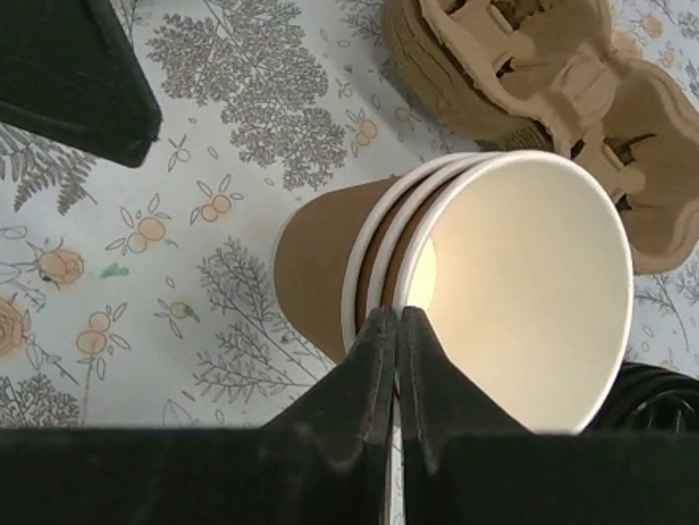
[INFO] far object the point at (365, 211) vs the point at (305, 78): The point at (305, 78)
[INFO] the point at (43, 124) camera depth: 115 millimetres
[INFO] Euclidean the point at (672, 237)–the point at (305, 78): 222 millimetres
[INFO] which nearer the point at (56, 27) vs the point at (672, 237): The point at (56, 27)
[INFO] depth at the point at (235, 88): 341 millimetres
